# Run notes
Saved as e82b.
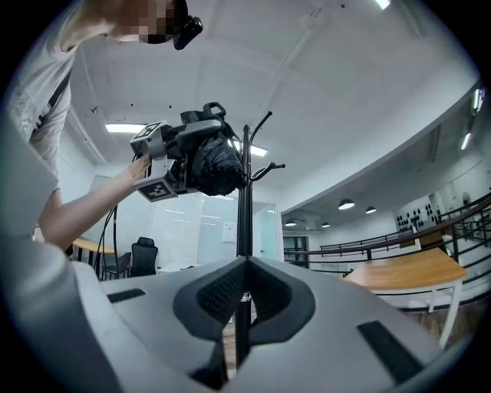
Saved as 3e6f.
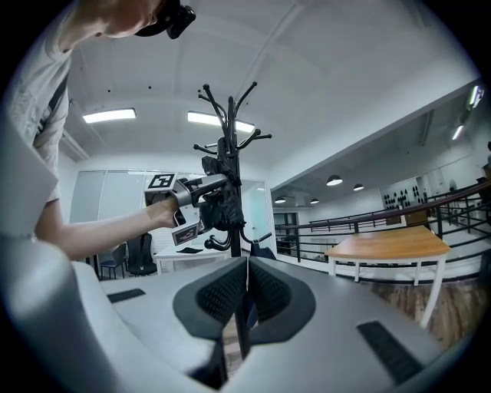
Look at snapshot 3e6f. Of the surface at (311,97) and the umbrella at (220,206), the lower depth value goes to the umbrella at (220,206).
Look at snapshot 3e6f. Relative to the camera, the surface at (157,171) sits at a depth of 2.55 metres.
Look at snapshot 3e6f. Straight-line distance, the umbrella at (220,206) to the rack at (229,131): 0.34 metres.
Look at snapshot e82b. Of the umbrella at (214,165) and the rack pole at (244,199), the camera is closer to the umbrella.
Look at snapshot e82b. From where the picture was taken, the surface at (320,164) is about 2.44 metres away.
